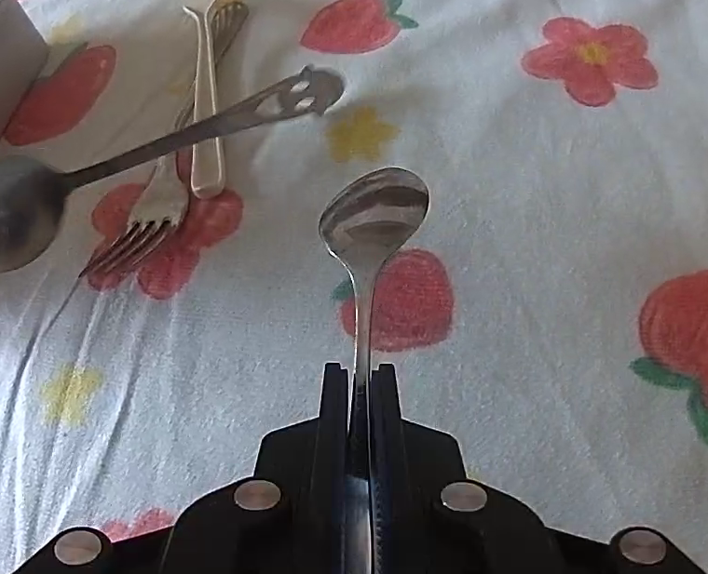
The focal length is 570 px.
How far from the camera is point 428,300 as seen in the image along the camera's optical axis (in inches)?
6.66

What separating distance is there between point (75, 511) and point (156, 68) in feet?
0.685

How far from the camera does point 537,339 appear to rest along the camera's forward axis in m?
0.155

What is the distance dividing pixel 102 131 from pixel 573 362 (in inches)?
8.82

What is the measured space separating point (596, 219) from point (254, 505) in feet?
0.459

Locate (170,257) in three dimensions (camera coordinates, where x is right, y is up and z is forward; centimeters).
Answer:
(-6.6, 1.0, 19.9)

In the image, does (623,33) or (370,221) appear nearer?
(370,221)

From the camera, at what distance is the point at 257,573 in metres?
0.067

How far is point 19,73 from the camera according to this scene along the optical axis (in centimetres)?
27.8

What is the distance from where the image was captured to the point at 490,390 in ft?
0.498

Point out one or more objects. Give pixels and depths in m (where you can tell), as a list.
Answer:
- large metal spoon (27, 211)
- small spoon (374, 211): 0.150 m

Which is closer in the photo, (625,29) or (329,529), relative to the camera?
(329,529)

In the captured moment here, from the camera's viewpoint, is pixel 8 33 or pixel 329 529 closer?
pixel 329 529

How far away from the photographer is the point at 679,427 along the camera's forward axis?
5.24 inches

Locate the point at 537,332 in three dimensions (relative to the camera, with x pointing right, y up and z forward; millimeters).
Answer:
(52, -13, 156)

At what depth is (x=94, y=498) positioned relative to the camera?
6.31 inches

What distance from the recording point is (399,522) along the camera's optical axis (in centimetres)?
7.3

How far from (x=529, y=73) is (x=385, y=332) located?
0.118m
